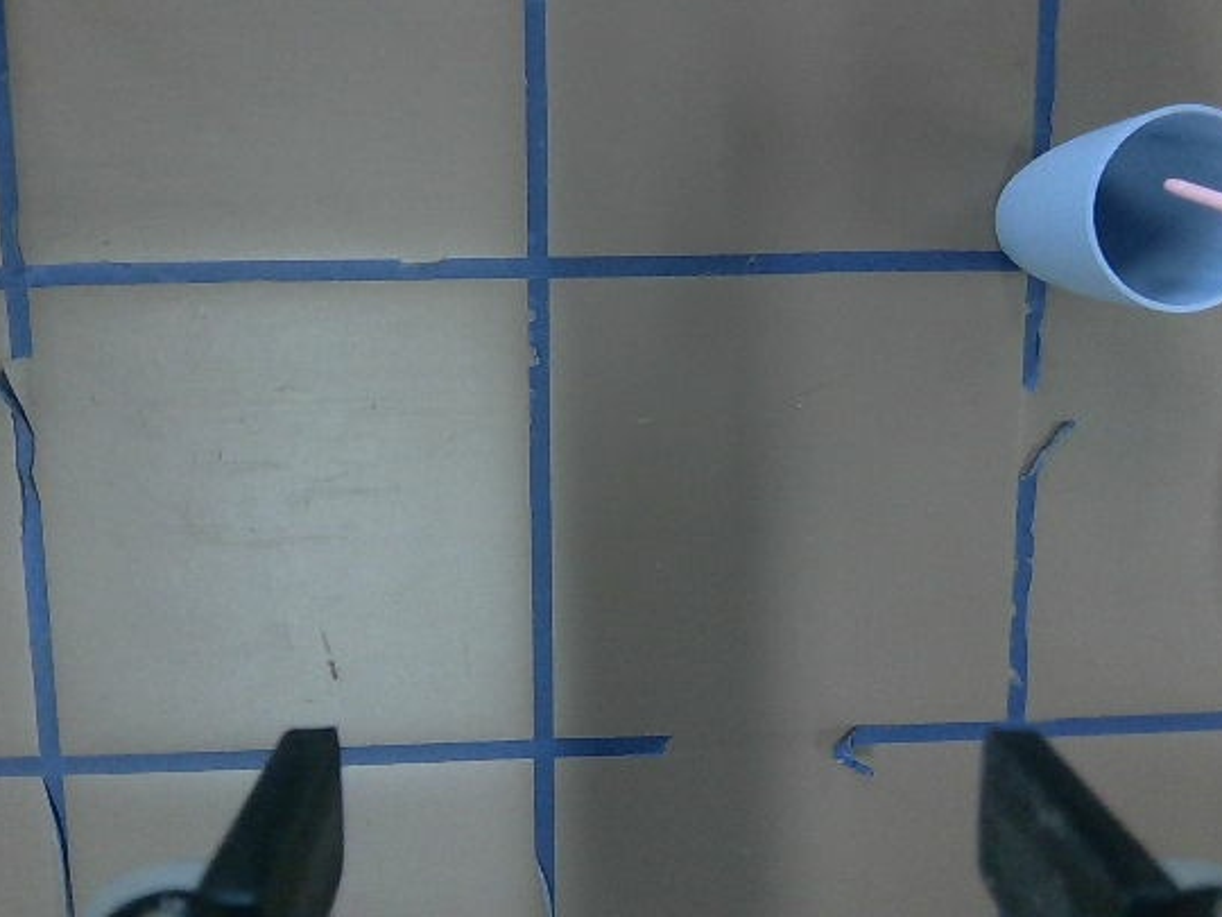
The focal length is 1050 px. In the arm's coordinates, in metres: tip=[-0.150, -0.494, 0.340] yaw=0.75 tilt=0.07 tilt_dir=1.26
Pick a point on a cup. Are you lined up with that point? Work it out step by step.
Cup: pixel (1171, 259)
Where the gripper would land: (561, 440)
Offset right in the image ≈ 0.266 m
Offset up in the image ≈ 0.079 m
Image right, in the arm's axes = (cos(yaw), sin(yaw)) = (cos(0.75), sin(0.75)) = (0.732, 0.682)
Image up, in the arm's axes = (-sin(yaw), cos(yaw)) = (-0.682, 0.732)
Move = offset right · image right + offset up · image up = 0.266 · (0.732, 0.682) + 0.079 · (-0.682, 0.732) = (0.141, 0.239) m
Target = tip + move = (-0.150, -0.494) + (0.141, 0.239) = (-0.009, -0.255) m
Length of the move = √(0.141² + 0.239²) = 0.277 m
Lined up (within 0.02 m)? 0.277 ≥ 0.02, so no
